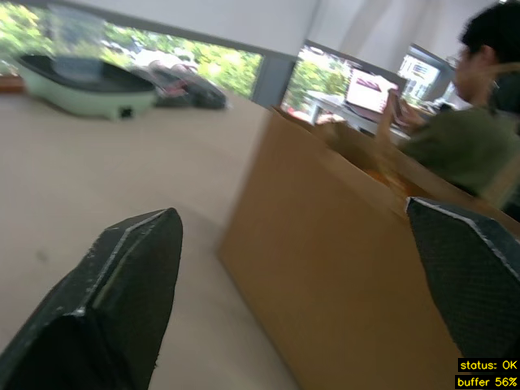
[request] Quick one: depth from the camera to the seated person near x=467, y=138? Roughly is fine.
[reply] About 92 centimeters
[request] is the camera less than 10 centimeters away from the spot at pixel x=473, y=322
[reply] Yes
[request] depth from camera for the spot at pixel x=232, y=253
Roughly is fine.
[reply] About 27 centimeters
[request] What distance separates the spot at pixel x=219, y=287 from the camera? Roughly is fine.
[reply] About 26 centimeters
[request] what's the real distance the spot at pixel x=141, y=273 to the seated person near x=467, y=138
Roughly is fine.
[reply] About 108 centimeters
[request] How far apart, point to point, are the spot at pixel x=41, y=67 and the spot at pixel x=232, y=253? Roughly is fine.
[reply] About 44 centimeters
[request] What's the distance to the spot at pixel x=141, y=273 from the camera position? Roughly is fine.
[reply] About 7 centimeters
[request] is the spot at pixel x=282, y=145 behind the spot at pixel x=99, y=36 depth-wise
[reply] No
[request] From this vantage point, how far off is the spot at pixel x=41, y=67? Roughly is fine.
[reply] About 48 centimeters
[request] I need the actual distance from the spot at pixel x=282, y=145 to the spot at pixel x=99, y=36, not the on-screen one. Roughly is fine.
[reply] About 47 centimeters
